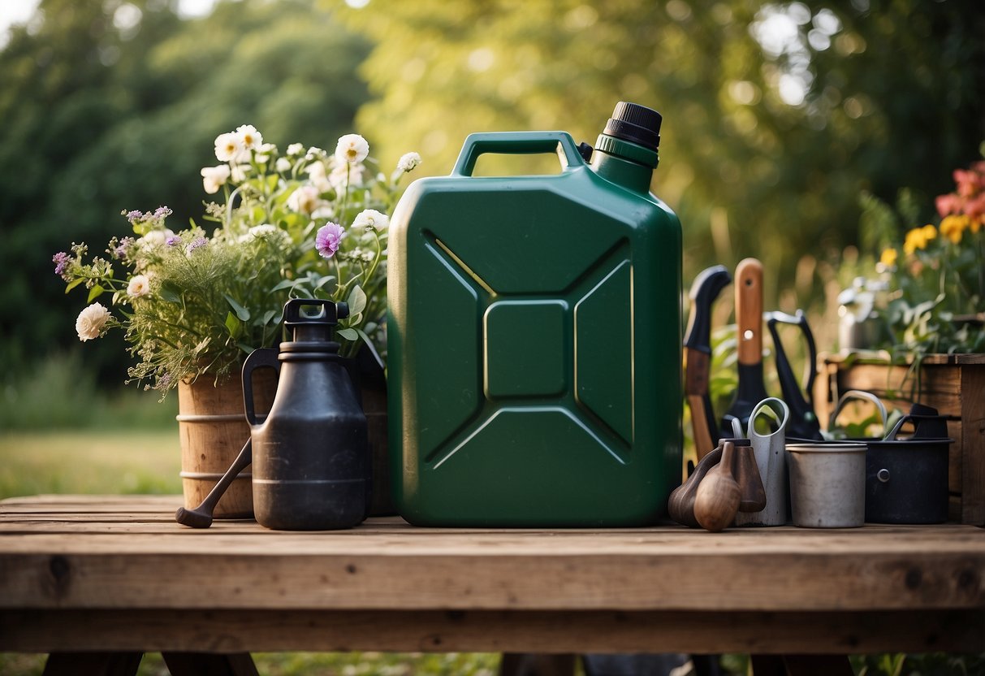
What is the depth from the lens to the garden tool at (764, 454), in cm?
128.1
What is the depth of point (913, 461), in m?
1.28
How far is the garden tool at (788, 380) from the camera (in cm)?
151.9
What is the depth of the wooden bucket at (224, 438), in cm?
136.3
